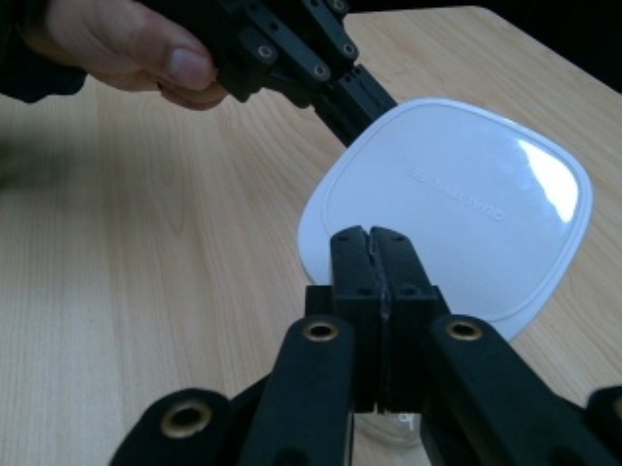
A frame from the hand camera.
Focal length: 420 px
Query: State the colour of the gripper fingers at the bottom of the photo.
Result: Black
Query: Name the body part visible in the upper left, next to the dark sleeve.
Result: A person's hand
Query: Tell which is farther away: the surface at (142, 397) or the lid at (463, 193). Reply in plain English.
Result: The surface at (142, 397) is further away.
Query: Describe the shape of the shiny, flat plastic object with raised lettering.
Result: It is a square with bulging sides and widely rounded corners.
